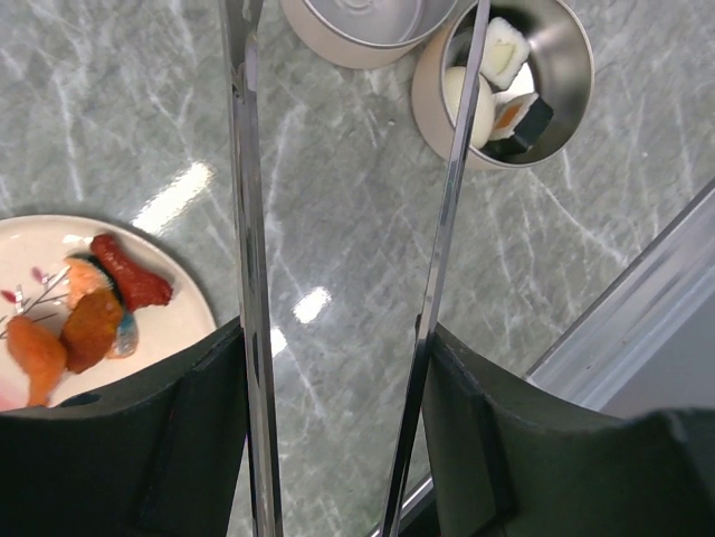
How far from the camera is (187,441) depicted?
85mm

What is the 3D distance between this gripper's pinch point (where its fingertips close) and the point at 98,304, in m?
0.209

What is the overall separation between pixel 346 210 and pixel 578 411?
0.928 feet

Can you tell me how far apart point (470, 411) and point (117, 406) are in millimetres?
60

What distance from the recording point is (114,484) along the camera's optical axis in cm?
6.1

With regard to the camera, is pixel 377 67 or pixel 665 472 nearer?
pixel 665 472

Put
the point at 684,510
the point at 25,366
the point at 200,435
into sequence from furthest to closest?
the point at 25,366, the point at 200,435, the point at 684,510

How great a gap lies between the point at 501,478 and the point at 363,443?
343 millimetres

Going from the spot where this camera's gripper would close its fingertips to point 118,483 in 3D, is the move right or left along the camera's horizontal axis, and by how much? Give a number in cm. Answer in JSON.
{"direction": "left", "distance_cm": 2.8}

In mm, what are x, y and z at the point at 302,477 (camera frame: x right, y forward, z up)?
(-46, 376, -178)

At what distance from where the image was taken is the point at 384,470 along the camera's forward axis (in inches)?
15.52

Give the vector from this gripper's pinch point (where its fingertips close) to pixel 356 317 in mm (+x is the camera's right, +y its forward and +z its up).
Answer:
(7, 211, -20)

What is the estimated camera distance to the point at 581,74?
1.006 ft

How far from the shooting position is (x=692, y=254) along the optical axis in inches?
16.97

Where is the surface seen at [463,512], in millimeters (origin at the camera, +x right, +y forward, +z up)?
(21, 85, -47)

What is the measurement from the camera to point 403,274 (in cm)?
36.4

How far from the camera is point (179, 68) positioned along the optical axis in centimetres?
29.7

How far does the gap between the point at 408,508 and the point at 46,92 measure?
0.440 meters

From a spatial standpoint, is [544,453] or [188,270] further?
[188,270]

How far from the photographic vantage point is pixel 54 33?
277 mm

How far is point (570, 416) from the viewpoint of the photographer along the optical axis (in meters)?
0.068

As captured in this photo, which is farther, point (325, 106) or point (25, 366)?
point (325, 106)

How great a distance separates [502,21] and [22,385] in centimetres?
42.6

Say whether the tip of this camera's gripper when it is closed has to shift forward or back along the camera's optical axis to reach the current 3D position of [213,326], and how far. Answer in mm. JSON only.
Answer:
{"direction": "forward", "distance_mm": 172}

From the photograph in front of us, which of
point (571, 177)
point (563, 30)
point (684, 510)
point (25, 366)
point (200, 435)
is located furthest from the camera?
point (571, 177)

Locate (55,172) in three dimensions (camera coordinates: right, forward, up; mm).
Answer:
(-202, 291, 66)

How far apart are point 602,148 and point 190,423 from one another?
0.417m
